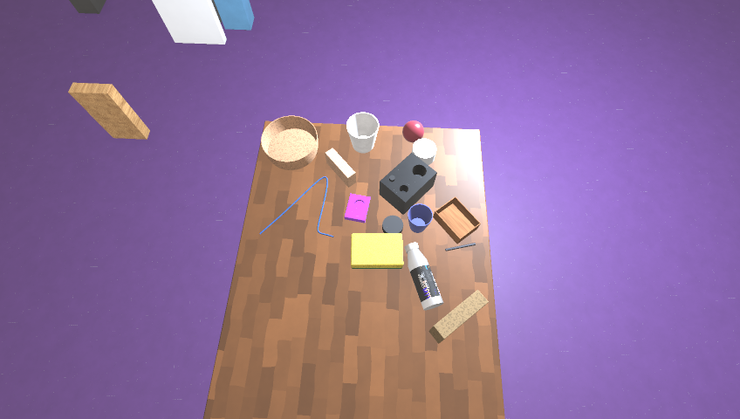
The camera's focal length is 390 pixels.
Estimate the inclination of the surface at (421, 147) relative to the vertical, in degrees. 90°
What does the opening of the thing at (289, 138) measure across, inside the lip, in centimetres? 13.4 cm
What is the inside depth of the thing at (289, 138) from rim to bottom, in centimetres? 4.5 cm
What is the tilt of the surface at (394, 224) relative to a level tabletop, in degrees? 0°
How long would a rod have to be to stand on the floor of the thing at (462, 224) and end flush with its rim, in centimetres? 3.1 cm
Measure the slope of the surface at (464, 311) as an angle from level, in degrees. 0°
